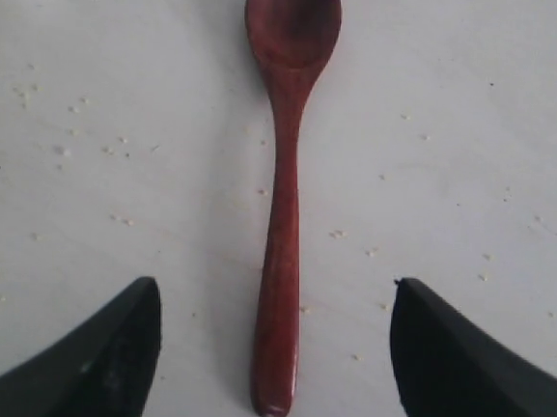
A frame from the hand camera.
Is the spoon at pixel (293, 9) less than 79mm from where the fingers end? no
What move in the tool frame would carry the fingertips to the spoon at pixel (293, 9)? right: 7mm; up: 71mm; forward: 119mm
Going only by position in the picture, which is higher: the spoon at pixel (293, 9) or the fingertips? the spoon at pixel (293, 9)
